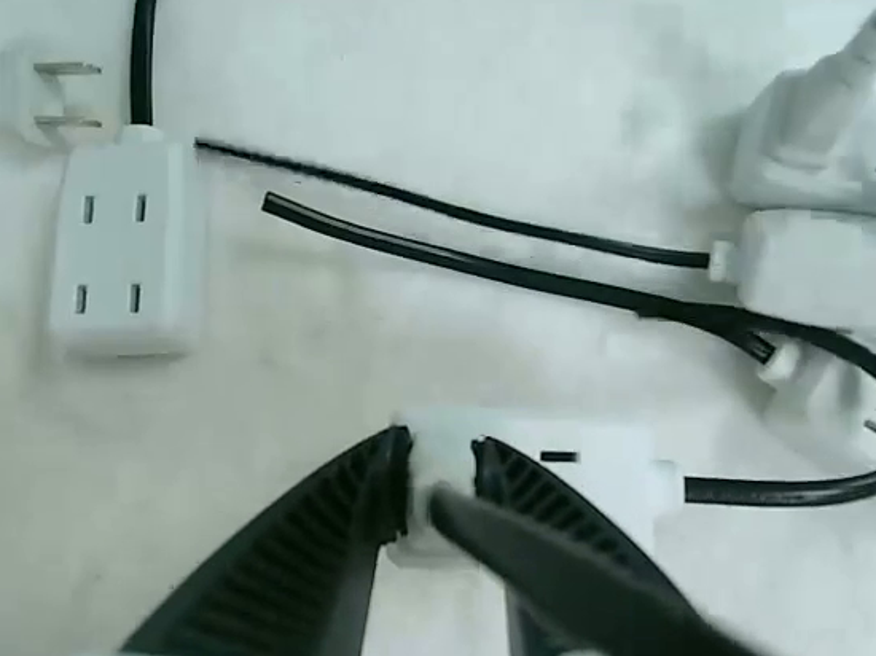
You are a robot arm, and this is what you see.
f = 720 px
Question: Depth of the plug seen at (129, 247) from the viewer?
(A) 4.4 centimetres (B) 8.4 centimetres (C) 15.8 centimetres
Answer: C

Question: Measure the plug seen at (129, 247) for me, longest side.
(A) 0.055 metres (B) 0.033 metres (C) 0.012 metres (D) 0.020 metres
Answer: A

